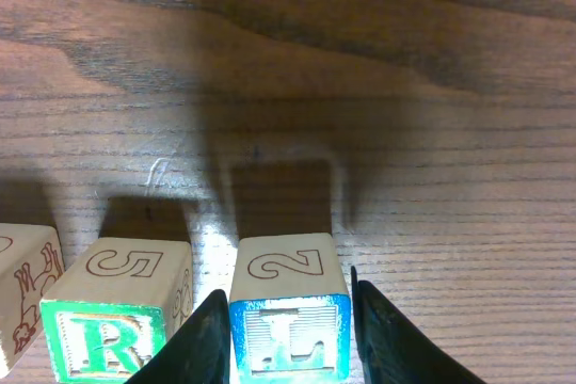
Operator: After a horizontal flip (left swapped with right), which half of the image would the cube seen at (117, 305) be in, left or right? Format: JSON
Robot: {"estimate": "right"}
Operator: Using column numbers that increase to the right, is the column of the cube seen at (117, 305) the smaller number compared with the block seen at (290, 300)? Format: JSON
Robot: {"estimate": "yes"}
